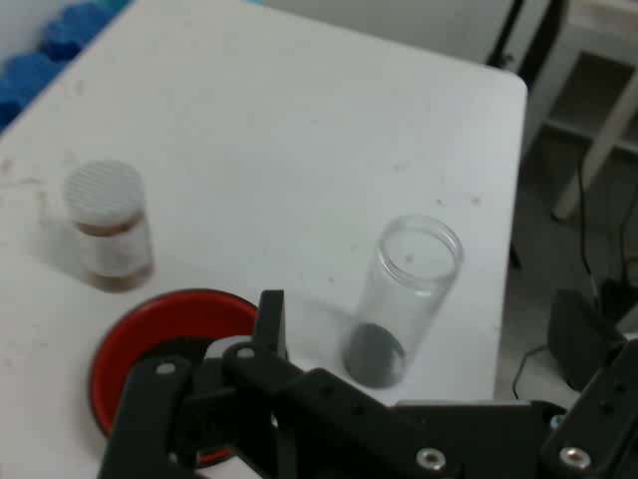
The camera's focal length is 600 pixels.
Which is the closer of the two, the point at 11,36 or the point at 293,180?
The point at 293,180.
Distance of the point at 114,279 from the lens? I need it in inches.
22.2 inches.
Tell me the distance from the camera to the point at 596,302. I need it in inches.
50.4 inches.
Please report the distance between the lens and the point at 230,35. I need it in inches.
33.5 inches.
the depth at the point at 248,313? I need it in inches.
20.4 inches.
